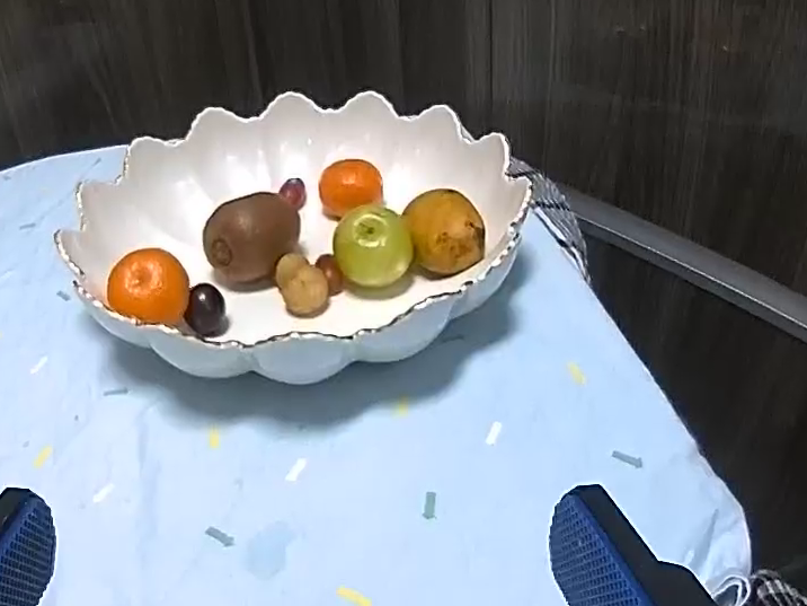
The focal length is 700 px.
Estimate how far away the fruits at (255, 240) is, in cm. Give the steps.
Actual span ≈ 4.9 cm
Edges: (217, 207), (276, 259)
Span in pixels = sqrt((276 - 217)^2 + (259 - 207)^2) = 79 px
Distance = focal length * actual span / span in pixels = 700 * 4.9 / 79 = 43.4 cm
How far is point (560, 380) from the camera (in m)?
0.349
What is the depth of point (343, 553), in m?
0.287
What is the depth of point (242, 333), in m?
0.405
